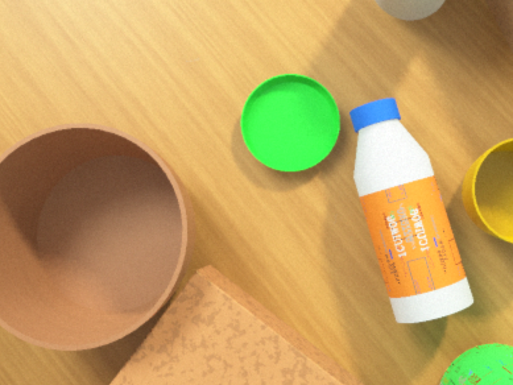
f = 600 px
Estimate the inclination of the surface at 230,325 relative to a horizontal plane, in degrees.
~0°
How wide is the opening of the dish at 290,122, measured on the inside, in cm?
~6cm
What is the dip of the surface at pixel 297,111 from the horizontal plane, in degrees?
~0°
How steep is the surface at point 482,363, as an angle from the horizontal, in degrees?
~90°
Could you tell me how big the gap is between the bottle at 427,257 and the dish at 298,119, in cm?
~1cm
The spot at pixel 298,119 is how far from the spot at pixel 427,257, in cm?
~12cm
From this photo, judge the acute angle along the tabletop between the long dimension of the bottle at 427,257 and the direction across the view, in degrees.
~75°
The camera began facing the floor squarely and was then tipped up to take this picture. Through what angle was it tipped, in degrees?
~6°
